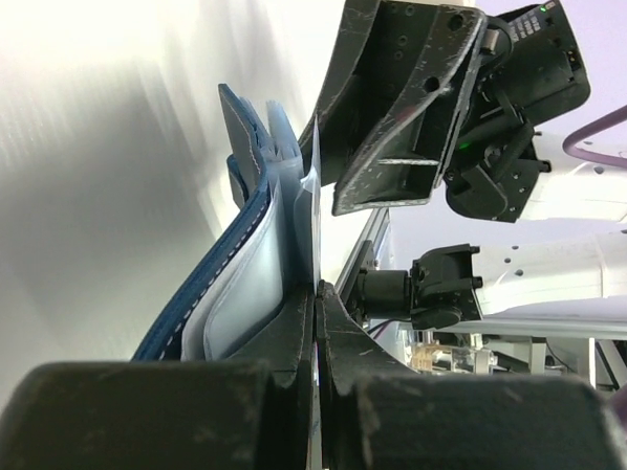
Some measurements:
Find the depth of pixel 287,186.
Depth: 124 millimetres.
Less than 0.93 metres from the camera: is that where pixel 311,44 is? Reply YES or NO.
YES
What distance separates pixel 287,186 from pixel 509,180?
It comes to 258 millimetres.
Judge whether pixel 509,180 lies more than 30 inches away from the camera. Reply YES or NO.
NO
